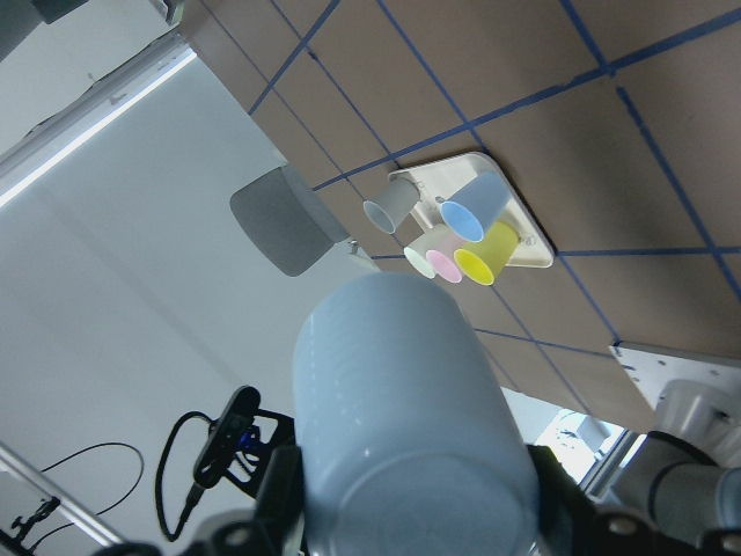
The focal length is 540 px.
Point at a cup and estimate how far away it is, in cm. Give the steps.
Pixel: (475, 207)
Edge pixels: (453, 230), (503, 180)
Size in the image = √((503 - 453)² + (230 - 180)²) = 71 px
Real size ≈ 10.2 cm
Distance = focal length × real size / size in the image = 540 × 10.2 / 71 = 77.6 cm
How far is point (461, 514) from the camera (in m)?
0.119
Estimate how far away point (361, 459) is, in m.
0.117
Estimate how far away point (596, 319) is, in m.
0.866
